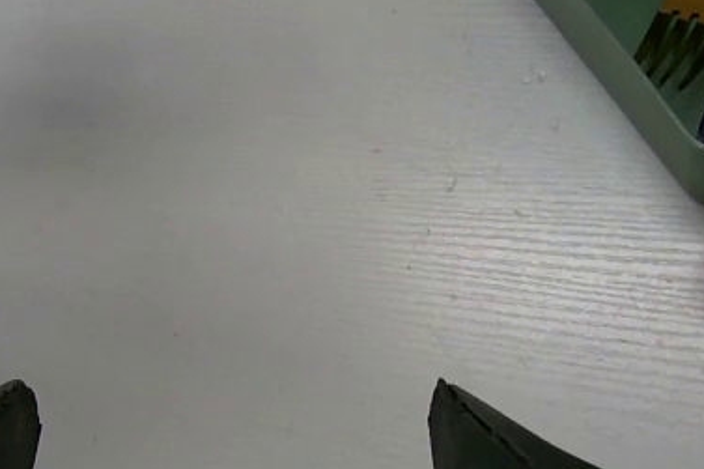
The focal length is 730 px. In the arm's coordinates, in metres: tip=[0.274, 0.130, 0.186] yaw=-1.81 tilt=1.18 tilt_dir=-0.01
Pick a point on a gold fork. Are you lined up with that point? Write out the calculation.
Gold fork: pixel (701, 6)
Spot straight below the gripper: (454, 445)
Error right in the image ≈ 0.105 m
Error up in the image ≈ 0.159 m
Image right, in the arm's axes = (cos(yaw), sin(yaw)) = (cos(-1.81), sin(-1.81)) = (-0.237, -0.972)
Image up, in the arm's axes = (-sin(yaw), cos(yaw)) = (0.972, -0.237)
Move = error right * image right + error up * image up = 0.105 * (-0.237, -0.972) + 0.159 * (0.972, -0.237) = (0.130, -0.140) m
Target = tip + move = (0.274, 0.130) + (0.130, -0.140) = (0.404, -0.010) m
Distance to move = sqrt(0.130^2 + (-0.140)^2) = 0.191 m
Lined up (within 0.02 m)? 0.191 >= 0.02, so no
